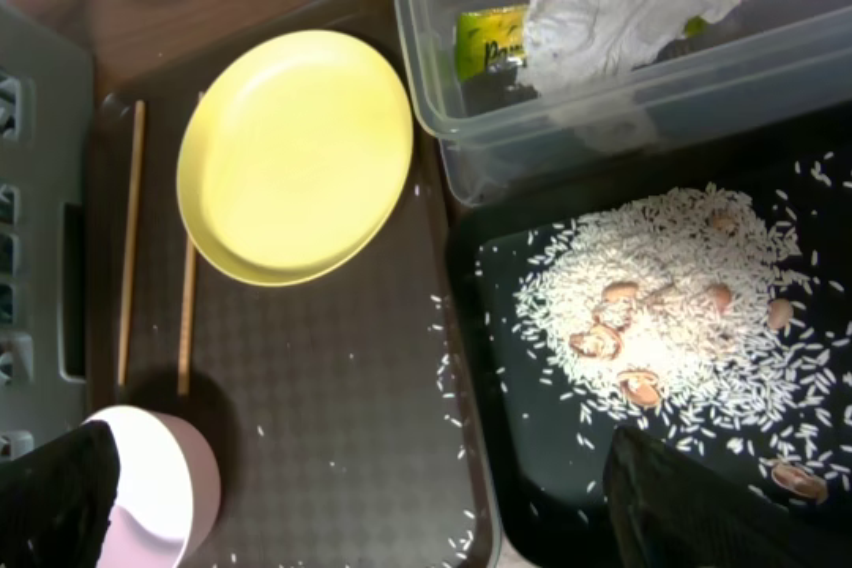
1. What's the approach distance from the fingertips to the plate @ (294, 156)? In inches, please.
12.0 in.
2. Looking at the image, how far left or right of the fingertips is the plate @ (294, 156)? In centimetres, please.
Left 4.6 cm.
